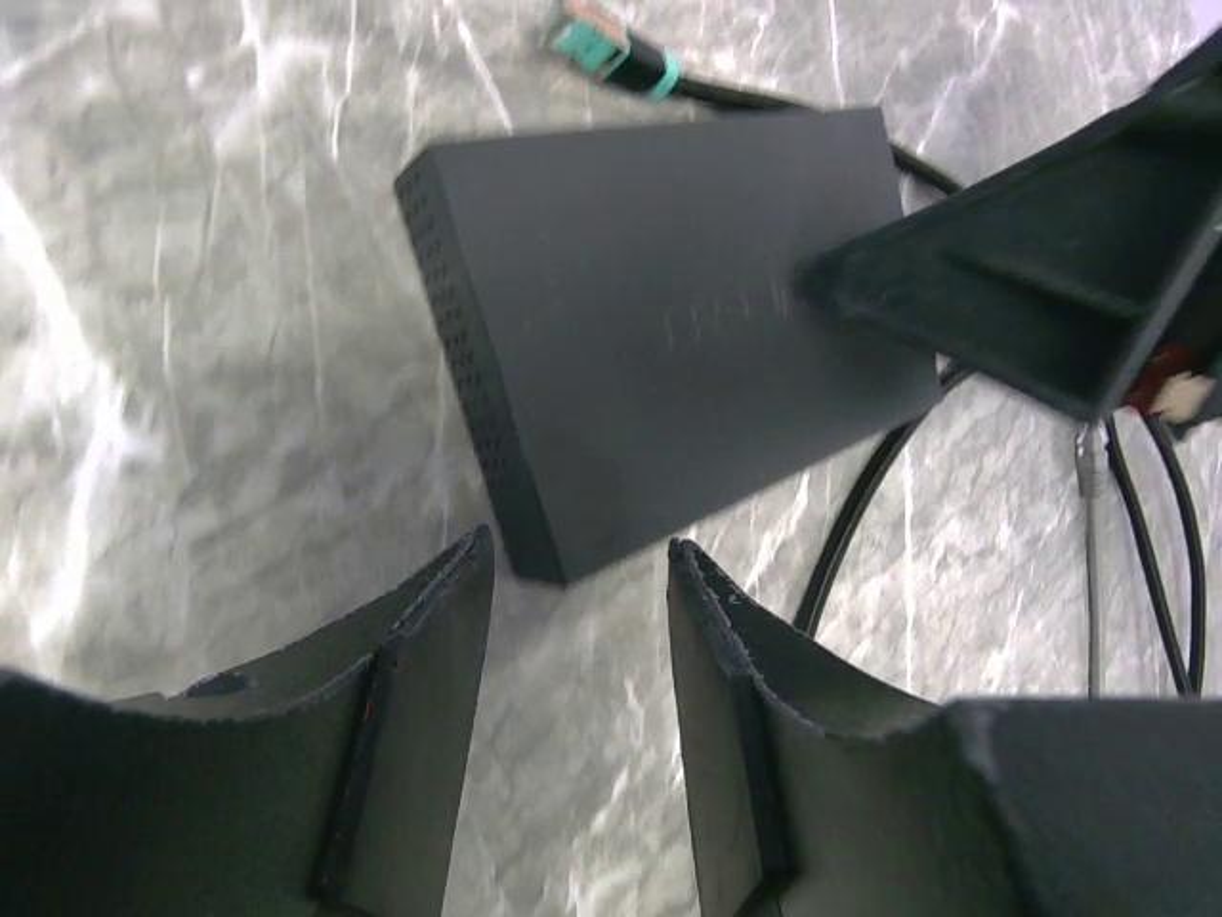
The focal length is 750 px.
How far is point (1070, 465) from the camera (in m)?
0.354
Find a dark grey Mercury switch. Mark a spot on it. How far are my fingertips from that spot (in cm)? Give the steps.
Where the fingertips would meet: at (578, 552), depth ≈ 14.9 cm
Dark grey Mercury switch: at (646, 373), depth ≈ 18.0 cm
Forward = object depth - fingertip depth = 18.0 - 14.9 = 3.1 cm
Right of the fingertips ≈ 1.5 cm
Down from the fingertips ≈ -3.9 cm
Total distance = √(forward² + right² + down²) = √(3.1² + 1.5² + (-3.9)²) = 5.2 cm
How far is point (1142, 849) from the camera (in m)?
0.030
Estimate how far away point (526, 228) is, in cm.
16.2
